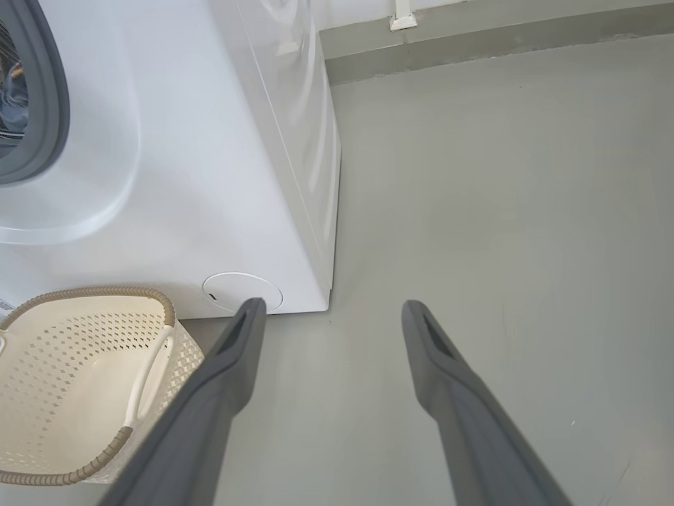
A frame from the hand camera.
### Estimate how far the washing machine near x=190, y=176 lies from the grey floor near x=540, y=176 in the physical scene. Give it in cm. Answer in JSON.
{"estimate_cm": 54.9}

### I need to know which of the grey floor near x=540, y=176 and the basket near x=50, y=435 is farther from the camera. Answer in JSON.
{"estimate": "grey floor"}

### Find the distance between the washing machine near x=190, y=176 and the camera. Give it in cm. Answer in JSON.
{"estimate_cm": 30.2}

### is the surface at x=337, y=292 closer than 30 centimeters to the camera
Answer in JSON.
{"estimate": false}

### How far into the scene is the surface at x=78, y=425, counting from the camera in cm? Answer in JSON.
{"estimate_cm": 45.8}

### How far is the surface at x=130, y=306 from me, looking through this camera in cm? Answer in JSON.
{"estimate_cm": 43.7}

